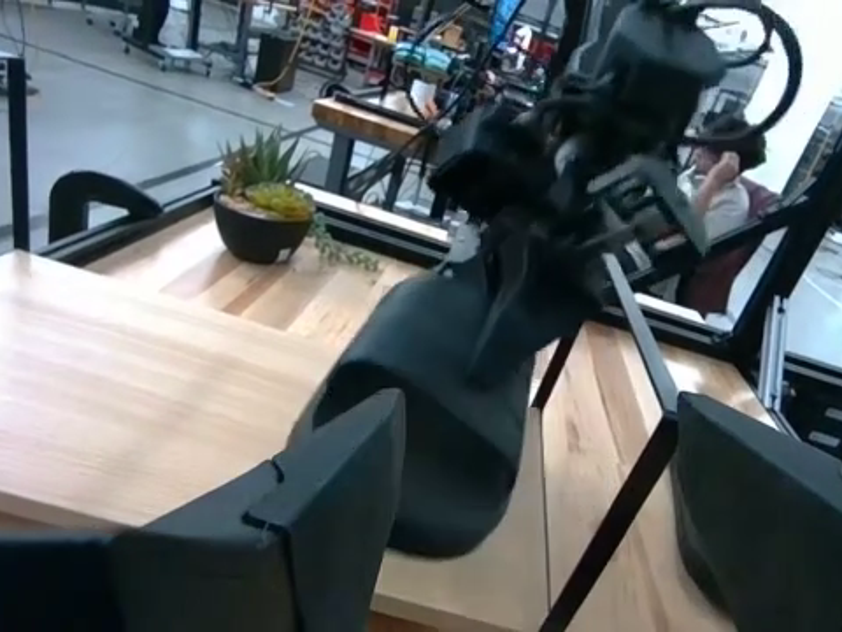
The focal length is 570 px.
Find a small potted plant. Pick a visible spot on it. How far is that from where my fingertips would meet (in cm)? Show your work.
Where the fingertips would meet: at (551, 420), depth: about 11.0 cm
Small potted plant: at (267, 218), depth: about 58.6 cm
Ahead = object depth - fingertip depth = 58.6 - 11.0 = 47.6 cm
Right of the fingertips: about -24.9 cm
Down from the fingertips: about -12.5 cm
Total distance = sqrt(ahead^2 + right^2 + down^2) = sqrt(47.6^2 + (-24.9)^2 + (-12.5)^2) = 55.2 cm
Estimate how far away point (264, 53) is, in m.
4.535
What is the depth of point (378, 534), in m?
0.088
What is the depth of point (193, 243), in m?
0.615
